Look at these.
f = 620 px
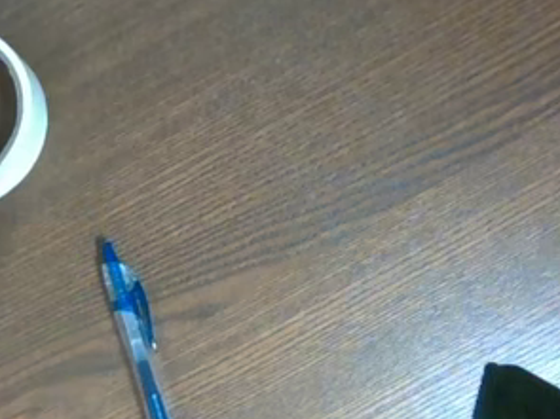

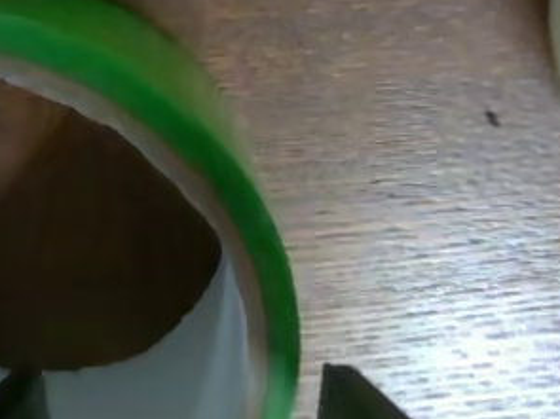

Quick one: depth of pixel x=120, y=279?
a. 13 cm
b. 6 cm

a. 13 cm

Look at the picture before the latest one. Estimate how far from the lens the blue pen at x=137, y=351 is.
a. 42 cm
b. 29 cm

b. 29 cm

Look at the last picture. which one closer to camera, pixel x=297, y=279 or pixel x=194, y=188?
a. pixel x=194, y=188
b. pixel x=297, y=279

a. pixel x=194, y=188

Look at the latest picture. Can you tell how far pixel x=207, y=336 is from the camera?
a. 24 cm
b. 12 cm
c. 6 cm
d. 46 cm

b. 12 cm

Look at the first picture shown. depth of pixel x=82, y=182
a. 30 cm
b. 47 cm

a. 30 cm

